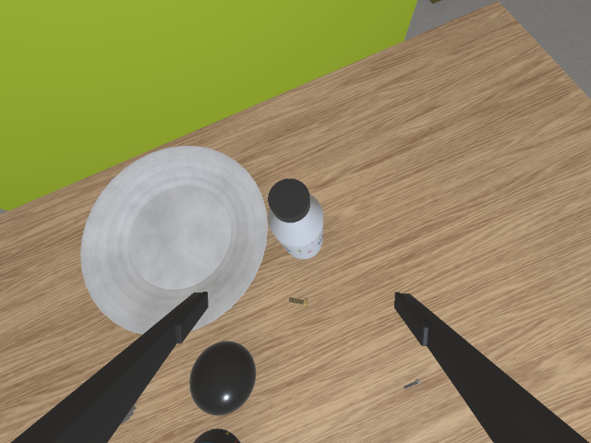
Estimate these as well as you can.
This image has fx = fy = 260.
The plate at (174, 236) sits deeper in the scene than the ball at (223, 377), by 0.11 meters.
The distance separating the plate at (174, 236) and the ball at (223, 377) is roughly 0.19 meters.
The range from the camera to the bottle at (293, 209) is 0.18 meters.
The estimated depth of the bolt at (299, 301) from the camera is 0.31 meters.
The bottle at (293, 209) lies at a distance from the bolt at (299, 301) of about 0.16 meters.
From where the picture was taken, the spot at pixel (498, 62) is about 0.38 meters away.
